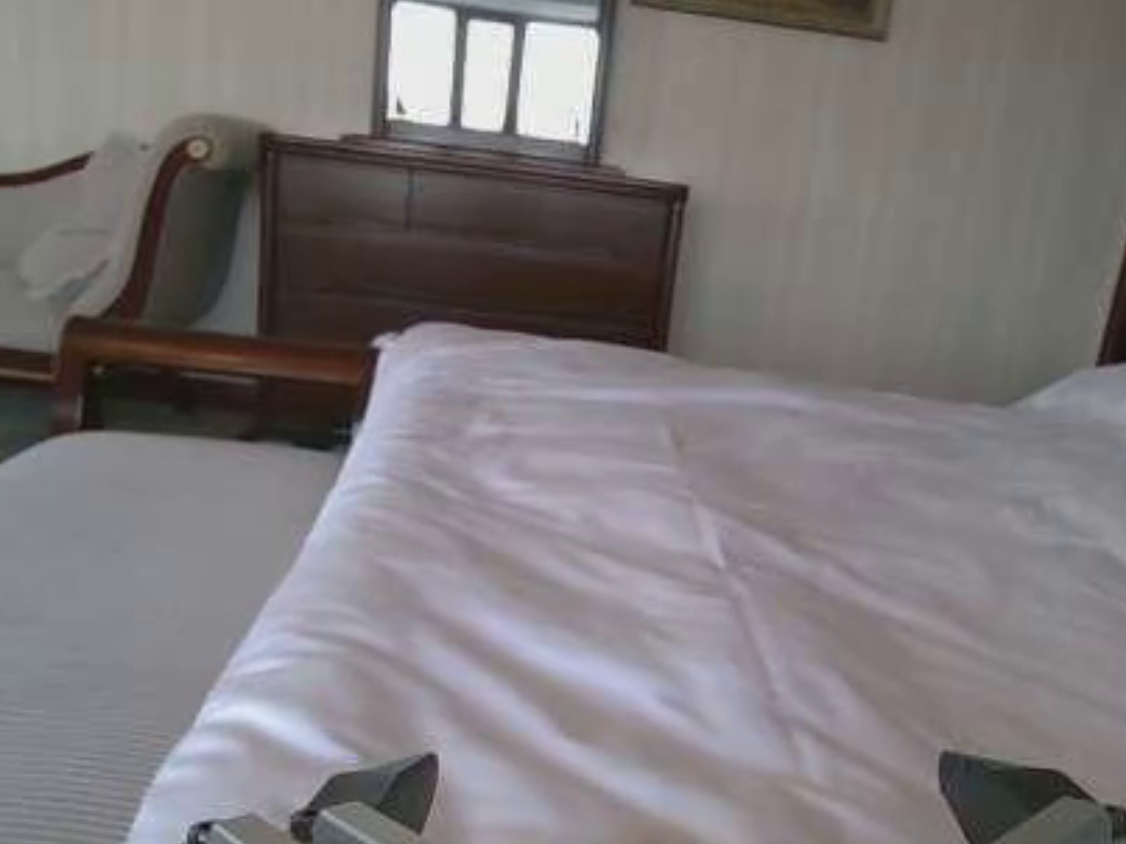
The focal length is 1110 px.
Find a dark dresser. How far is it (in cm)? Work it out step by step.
Pixel: (386, 236)
Edges: (264, 237), (677, 252)
Apparent size = sqrt((677 - 264)**2 + (252 - 237)**2) = 413 px
Real size ~ 112.4 cm
Distance = focal length * real size / apparent size = 1110 * 112.4 / 413 = 302.1 cm
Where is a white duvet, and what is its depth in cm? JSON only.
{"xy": [691, 613], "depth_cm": 69.6}
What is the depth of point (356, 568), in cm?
72.5
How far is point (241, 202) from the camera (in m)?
3.148
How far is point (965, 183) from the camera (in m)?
3.561
